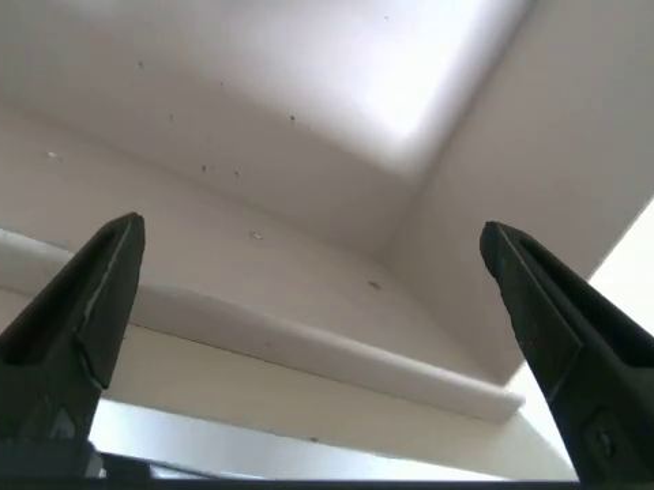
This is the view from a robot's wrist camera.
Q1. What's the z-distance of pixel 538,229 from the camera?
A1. 212 millimetres

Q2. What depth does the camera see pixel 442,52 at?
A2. 276 millimetres

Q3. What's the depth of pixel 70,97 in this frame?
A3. 219 millimetres

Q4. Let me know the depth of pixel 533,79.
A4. 243 millimetres

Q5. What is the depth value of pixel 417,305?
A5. 256 millimetres

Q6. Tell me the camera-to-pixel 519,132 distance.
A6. 240 millimetres

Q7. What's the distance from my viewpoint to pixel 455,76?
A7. 283 millimetres

